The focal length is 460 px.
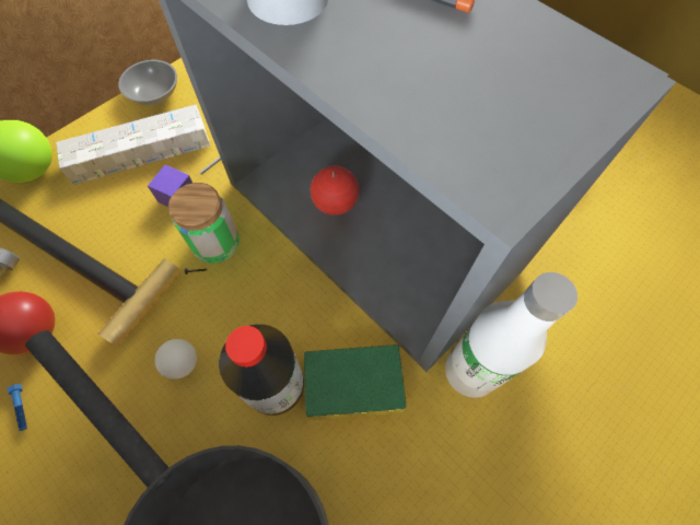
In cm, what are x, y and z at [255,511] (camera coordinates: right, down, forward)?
(-9.3, 24.5, 44.9)

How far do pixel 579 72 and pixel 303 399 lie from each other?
0.395 metres

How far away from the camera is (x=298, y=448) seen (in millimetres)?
477

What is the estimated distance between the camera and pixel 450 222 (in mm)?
583

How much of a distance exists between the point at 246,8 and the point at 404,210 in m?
0.320

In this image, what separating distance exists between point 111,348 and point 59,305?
0.296 feet

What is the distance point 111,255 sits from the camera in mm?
577

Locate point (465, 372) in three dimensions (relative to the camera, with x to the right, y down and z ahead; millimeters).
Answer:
(113, 108, 446)

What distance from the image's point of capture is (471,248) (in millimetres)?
567

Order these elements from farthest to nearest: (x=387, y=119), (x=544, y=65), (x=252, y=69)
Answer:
1. (x=252, y=69)
2. (x=544, y=65)
3. (x=387, y=119)

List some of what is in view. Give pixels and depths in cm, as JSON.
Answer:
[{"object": "sponge", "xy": [353, 382], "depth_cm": 47.5}, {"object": "bottle", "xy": [509, 336], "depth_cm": 35.5}, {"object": "ball", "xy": [175, 359], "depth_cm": 47.7}, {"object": "bowl", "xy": [149, 82], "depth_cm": 70.3}]

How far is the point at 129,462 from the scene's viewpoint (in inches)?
15.04

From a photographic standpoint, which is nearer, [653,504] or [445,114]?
[445,114]

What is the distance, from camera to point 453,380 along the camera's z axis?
0.491m

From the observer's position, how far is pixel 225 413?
493mm

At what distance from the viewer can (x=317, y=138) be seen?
643mm

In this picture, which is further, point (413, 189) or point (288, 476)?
point (413, 189)

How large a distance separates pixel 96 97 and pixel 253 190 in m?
0.548
